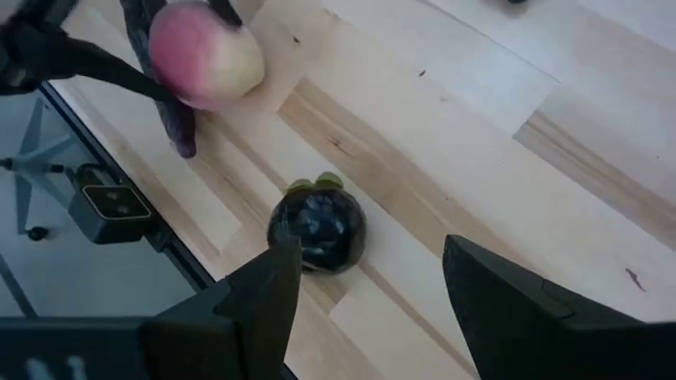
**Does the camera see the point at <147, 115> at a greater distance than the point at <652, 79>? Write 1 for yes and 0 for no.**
1

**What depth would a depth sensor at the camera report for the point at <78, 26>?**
around 14.6 inches

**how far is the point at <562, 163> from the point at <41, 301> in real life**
around 97.0 inches

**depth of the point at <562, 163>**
around 8.3 inches

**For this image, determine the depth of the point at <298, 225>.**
around 8.3 inches

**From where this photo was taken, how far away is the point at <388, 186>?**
around 9.7 inches

